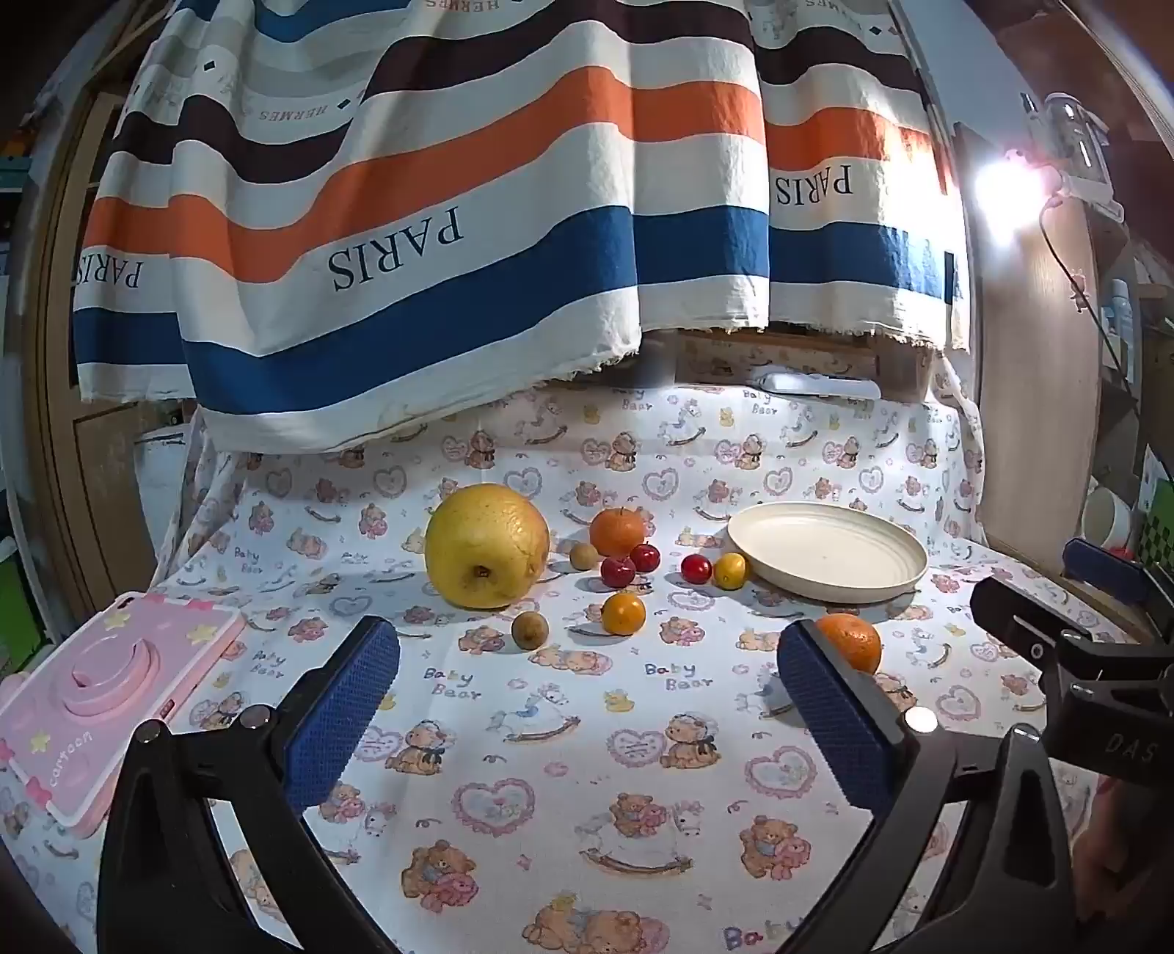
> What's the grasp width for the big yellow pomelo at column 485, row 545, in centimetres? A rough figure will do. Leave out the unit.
9
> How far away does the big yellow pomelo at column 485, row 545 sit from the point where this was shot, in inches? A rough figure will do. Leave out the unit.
11
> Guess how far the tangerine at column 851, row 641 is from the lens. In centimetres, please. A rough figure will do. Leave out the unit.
21
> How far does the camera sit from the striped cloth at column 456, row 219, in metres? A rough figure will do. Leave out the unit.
0.32
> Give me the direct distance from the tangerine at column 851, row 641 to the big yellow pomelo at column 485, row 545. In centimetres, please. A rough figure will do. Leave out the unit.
23
